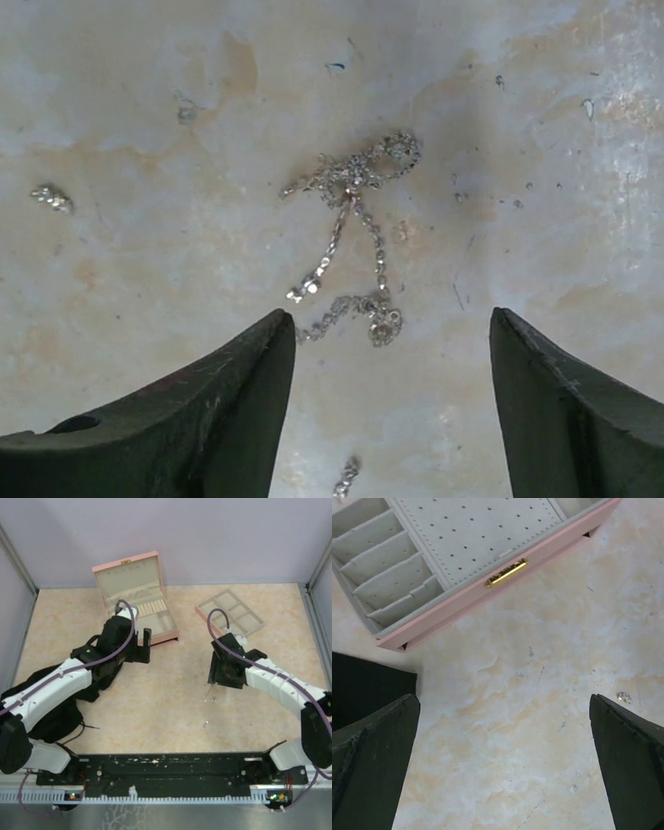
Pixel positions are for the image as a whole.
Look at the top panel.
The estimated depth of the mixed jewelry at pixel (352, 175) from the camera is 7.6 inches.
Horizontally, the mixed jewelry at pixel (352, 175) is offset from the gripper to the left.
